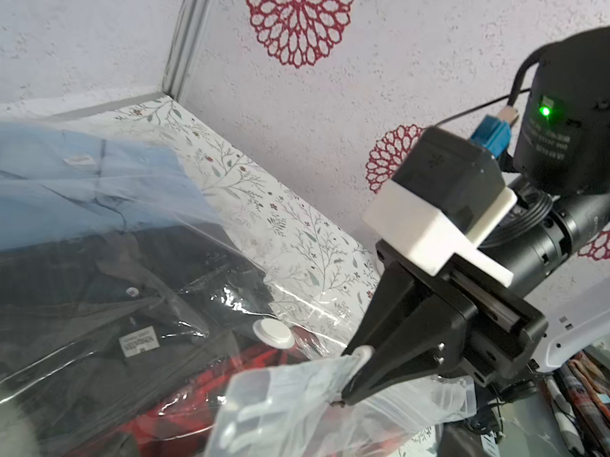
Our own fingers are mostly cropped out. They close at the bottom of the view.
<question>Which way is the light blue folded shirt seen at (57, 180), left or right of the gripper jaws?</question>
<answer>left</answer>
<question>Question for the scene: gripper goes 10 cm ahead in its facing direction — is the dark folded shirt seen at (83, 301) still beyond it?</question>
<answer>yep</answer>
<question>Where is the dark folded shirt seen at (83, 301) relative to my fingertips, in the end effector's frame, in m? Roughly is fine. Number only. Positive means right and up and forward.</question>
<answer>-0.21, -0.08, 0.20</answer>
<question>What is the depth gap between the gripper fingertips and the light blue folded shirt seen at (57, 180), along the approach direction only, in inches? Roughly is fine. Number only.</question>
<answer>13</answer>
